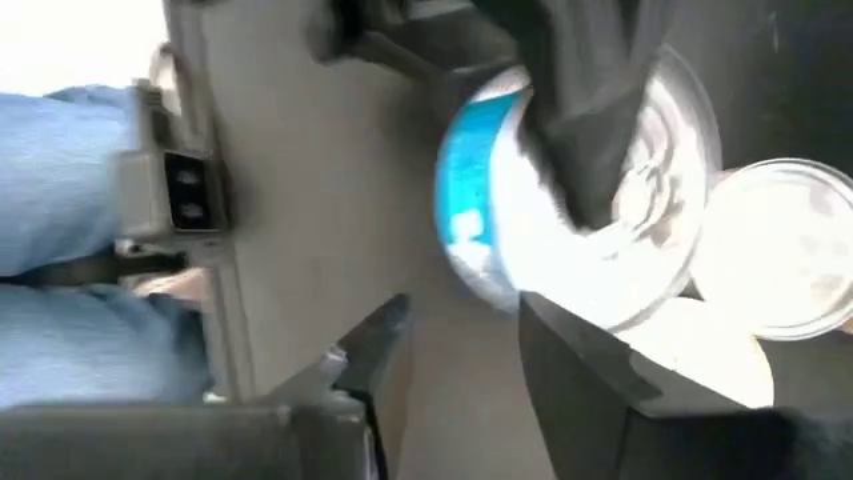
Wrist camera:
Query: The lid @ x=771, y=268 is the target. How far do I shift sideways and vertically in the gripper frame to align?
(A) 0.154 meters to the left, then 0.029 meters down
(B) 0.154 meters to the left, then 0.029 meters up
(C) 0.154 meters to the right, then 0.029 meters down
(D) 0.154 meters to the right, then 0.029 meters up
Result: (C) 0.154 meters to the right, then 0.029 meters down
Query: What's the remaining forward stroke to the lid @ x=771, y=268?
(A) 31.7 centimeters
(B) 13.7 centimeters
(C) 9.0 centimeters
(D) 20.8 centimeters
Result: (C) 9.0 centimeters
